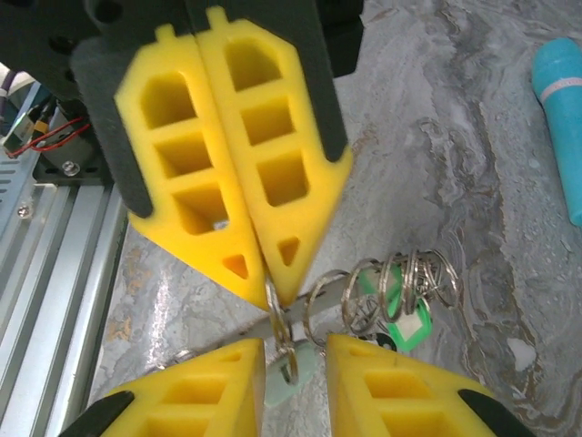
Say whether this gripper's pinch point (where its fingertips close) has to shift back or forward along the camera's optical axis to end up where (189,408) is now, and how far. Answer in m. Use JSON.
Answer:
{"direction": "back", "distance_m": 0.034}

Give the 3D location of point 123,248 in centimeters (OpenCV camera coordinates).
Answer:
(-13.5, 2.4, 28.2)

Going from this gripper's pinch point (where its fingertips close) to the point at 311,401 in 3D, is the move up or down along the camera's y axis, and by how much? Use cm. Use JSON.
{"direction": "down", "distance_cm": 8.2}

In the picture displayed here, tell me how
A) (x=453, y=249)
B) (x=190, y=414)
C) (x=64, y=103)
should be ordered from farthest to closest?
(x=64, y=103) > (x=453, y=249) > (x=190, y=414)

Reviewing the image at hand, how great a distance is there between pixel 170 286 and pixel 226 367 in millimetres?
208

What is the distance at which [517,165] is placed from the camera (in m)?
0.326

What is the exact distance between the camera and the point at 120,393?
0.065 metres

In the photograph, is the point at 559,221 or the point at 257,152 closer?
the point at 257,152

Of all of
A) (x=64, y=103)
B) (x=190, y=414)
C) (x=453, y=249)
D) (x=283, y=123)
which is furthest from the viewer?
(x=64, y=103)

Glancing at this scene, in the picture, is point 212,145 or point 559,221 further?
point 559,221

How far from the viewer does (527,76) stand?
0.389 m

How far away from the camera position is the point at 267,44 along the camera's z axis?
0.074 metres

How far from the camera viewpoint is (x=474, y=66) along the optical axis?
39.7 cm

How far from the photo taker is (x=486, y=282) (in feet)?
0.881

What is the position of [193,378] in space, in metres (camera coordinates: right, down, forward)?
(-0.020, 0.032, 0.072)

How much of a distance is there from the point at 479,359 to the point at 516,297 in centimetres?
5.9

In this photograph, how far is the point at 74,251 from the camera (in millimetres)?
281

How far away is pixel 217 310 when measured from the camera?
25.7 cm

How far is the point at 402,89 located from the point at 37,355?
1.301 feet

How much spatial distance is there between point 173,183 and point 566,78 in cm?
39.8

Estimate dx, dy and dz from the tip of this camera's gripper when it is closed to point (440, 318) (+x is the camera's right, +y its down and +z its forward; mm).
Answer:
(106, 36, 161)

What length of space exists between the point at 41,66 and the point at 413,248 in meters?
0.259

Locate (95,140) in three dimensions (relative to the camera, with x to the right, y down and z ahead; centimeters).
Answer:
(-18.2, -7.2, 32.6)

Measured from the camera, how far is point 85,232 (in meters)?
0.290

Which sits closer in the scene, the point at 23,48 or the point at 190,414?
the point at 190,414

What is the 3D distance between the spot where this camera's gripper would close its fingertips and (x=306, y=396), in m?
0.158

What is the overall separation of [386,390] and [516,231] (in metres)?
0.275
